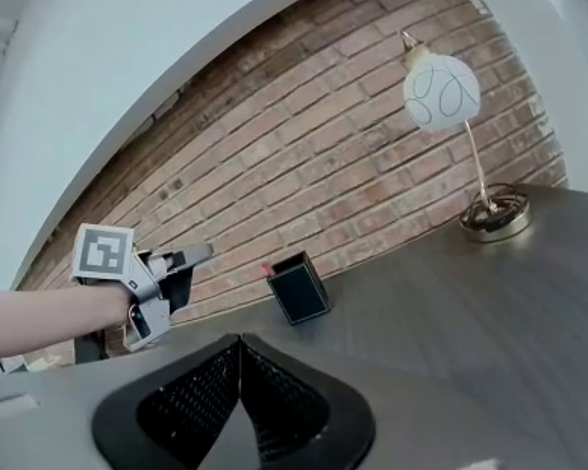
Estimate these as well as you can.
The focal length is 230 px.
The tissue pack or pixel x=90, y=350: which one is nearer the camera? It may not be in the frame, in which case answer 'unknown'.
unknown
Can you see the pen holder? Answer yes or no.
Yes.
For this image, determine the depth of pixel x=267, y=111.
The camera is 552 millimetres from pixel x=267, y=111.
